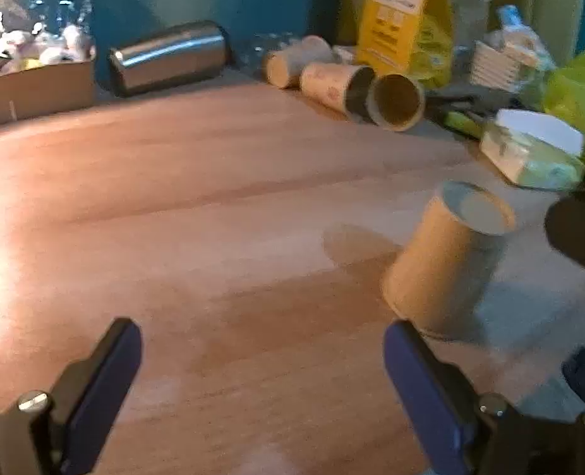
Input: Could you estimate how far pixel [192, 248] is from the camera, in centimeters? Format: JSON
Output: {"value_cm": 26.9}
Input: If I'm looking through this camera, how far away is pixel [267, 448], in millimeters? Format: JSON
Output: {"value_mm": 172}
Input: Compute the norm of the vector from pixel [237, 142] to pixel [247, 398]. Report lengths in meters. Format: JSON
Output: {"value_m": 0.275}
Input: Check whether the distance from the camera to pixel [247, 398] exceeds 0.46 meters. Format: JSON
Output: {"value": false}
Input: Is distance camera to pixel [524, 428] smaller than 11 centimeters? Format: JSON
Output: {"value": true}
